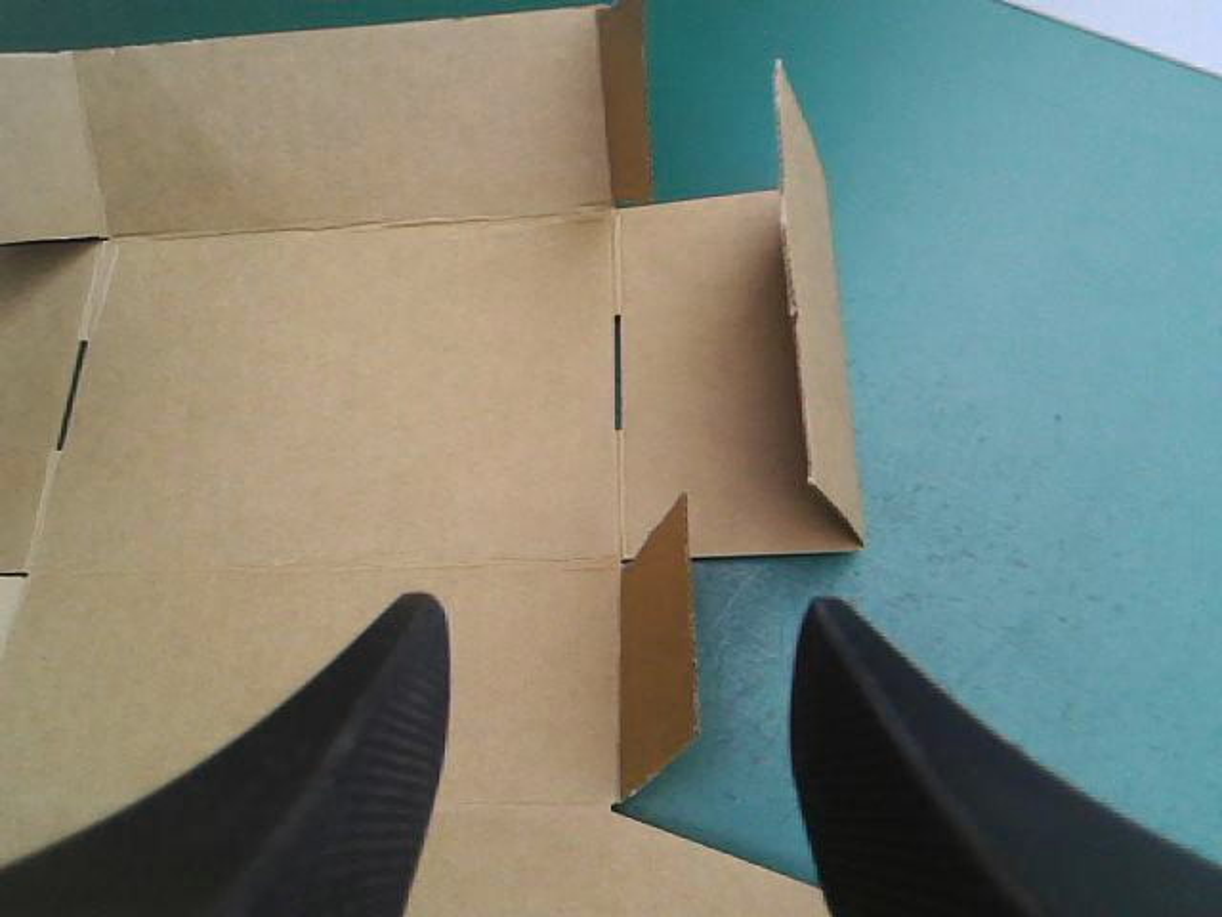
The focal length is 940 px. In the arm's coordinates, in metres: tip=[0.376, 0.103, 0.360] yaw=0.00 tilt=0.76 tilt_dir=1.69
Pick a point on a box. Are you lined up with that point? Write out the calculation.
Box: at (358, 344)
Spot straight below the gripper: (676, 753)
Gap right in the picture ≈ -0.158 m
Gap up in the picture ≈ 0.193 m
Picture right, in the arm's axes = (cos(yaw), sin(yaw)) = (cos(0.00), sin(0.00)) = (1.000, 0.000)
Picture up, in the arm's axes = (-sin(yaw), cos(yaw)) = (0.000, 1.000)
Move = gap right × picture right + gap up × picture up = -0.158 × (1.000, 0.000) + 0.193 × (0.000, 1.000) = (-0.158, 0.193) m
Target = tip + move = (0.376, 0.103) + (-0.158, 0.193) = (0.218, 0.296) m
Length of the move = √((-0.158)² + 0.193²) = 0.249 m
Lined up (within 0.02 m)? 0.249 ≥ 0.02, so no
